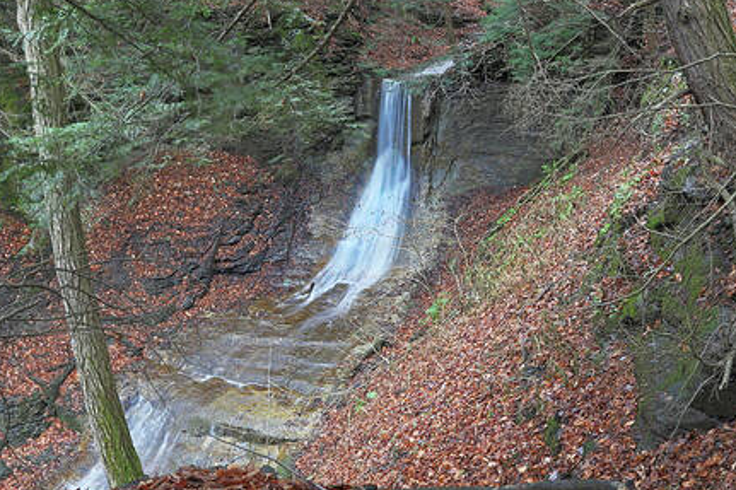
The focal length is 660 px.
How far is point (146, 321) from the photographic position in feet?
14.8

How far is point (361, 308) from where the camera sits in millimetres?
13092

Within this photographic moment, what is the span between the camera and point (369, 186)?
15.9m

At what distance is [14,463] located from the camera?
37.6 ft

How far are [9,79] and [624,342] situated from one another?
575 cm

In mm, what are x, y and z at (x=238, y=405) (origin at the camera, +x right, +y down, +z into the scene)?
(-2049, 2560, 10782)

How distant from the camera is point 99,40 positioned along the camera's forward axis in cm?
390

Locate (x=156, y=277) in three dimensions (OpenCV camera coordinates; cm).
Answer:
(-458, 70, 1485)

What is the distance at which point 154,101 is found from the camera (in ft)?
22.0

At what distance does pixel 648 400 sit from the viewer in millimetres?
5332

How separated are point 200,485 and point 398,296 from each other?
30.3 ft

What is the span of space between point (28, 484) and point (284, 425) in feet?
13.3

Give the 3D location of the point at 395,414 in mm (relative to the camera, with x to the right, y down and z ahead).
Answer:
(369, 2221, 8699)

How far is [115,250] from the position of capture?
15.4m

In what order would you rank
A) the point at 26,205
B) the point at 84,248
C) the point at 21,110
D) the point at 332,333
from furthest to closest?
the point at 332,333 > the point at 21,110 > the point at 84,248 > the point at 26,205

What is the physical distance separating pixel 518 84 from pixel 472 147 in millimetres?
2128

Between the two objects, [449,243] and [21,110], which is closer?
[21,110]

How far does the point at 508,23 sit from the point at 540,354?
7.45 m

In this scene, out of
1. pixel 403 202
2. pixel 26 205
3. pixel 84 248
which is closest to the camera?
pixel 26 205

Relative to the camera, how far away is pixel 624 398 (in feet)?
19.0

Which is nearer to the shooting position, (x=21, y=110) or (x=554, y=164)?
(x=21, y=110)

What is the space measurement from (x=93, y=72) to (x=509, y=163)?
30.5ft

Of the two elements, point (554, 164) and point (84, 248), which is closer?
point (84, 248)
